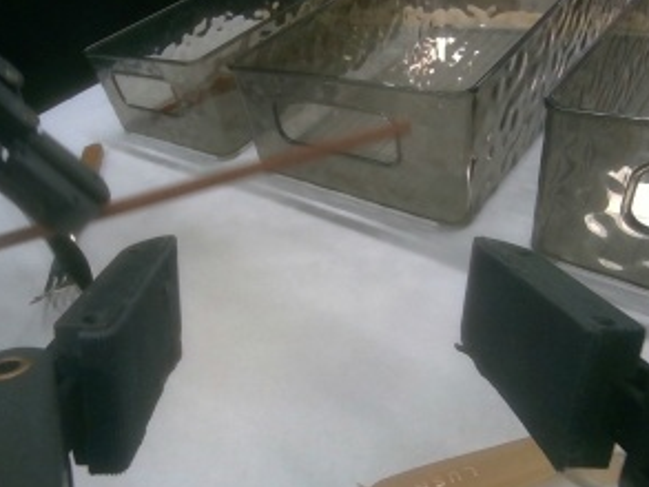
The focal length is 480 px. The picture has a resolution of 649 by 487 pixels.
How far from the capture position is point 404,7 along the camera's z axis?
1.373 feet

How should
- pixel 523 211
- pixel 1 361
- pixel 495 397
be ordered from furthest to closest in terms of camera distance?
pixel 523 211, pixel 495 397, pixel 1 361

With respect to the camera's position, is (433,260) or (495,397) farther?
(433,260)

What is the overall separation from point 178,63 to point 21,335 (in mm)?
195

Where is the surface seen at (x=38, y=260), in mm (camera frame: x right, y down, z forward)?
(-189, 11, 301)

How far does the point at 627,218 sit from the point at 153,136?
33.9 centimetres

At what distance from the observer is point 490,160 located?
251 mm

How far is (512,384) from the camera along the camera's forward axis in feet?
0.290

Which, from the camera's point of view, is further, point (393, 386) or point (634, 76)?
point (634, 76)

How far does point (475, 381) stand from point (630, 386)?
0.421ft

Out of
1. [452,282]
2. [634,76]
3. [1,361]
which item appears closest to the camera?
[1,361]

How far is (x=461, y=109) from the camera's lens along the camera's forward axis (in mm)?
212

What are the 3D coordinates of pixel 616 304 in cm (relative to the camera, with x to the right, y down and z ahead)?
(11.9, 2.5, 21.0)

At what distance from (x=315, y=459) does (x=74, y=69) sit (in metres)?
0.668

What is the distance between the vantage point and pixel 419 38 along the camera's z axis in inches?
17.59

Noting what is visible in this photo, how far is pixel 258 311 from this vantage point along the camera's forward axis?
0.783 ft

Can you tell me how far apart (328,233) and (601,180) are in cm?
13.2

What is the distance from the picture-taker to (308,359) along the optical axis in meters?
0.213

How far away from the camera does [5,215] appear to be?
0.352 m

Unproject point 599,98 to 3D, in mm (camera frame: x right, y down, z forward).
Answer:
(130, -69, 240)

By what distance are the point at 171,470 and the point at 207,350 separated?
2.19 inches

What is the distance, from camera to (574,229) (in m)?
0.213
